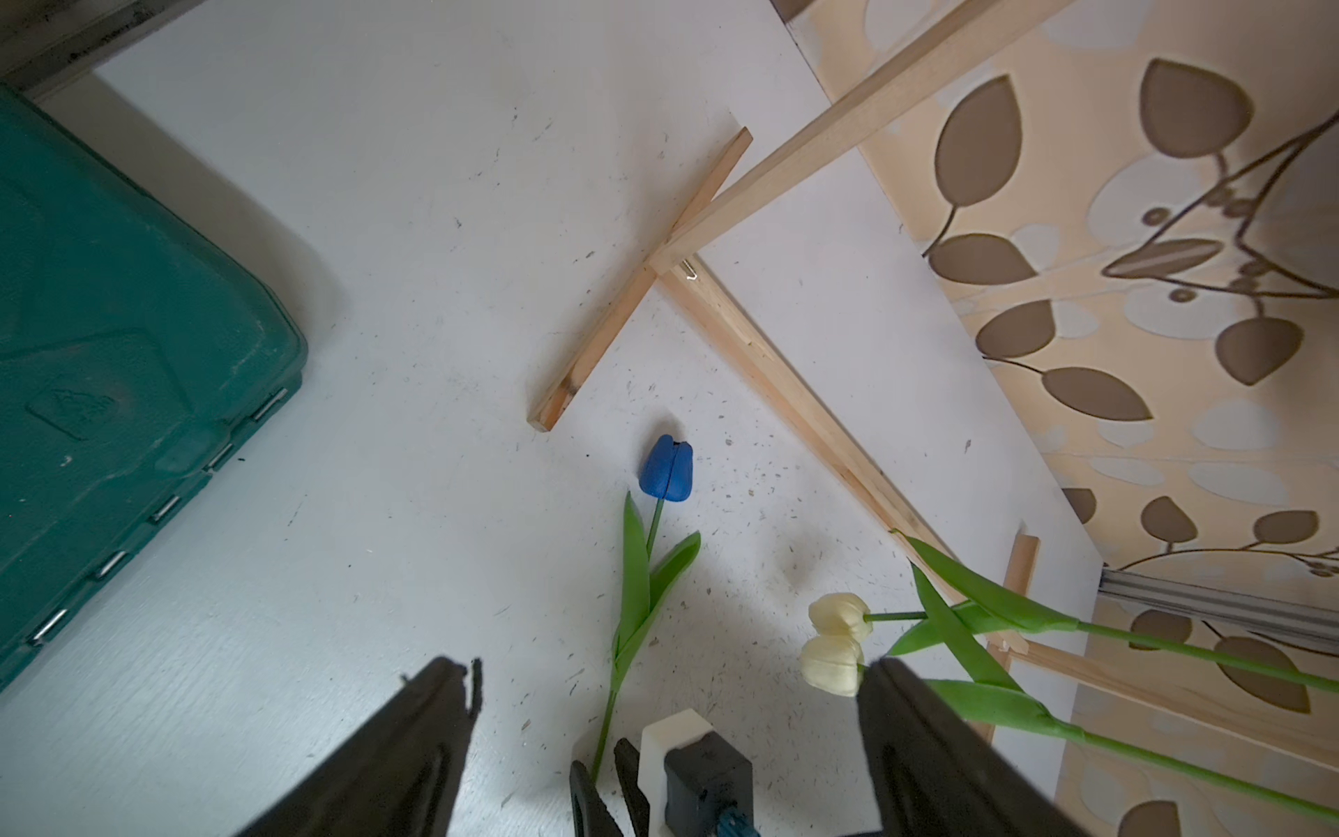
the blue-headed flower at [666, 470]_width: 1.3 inches
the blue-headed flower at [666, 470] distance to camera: 12.3 inches
